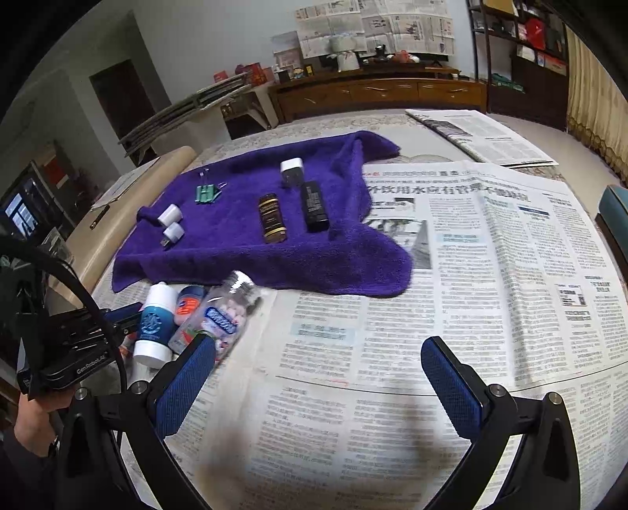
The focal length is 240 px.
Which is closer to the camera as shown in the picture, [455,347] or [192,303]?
[455,347]

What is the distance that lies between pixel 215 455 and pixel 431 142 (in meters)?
0.46

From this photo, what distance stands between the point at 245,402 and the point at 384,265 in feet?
0.47

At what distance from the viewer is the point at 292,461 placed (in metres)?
0.12

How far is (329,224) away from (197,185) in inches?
11.25

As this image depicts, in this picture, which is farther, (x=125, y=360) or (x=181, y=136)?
(x=181, y=136)

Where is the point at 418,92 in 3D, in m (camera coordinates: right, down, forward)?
(0.797, -1.396, 1.424)

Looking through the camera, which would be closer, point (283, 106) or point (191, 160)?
point (191, 160)

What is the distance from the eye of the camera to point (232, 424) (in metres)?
0.14

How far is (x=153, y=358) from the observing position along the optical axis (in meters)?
0.15

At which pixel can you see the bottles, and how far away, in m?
(220, 318), 0.166 m

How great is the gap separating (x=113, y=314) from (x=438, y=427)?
30.6cm

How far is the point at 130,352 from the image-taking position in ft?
0.64

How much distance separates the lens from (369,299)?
17.8 cm

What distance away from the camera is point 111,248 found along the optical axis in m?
0.35

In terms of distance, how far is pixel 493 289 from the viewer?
153 mm

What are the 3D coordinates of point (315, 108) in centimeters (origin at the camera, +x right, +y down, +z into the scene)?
(-2.4, -135.4, 173.7)

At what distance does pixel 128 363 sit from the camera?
0.612 ft
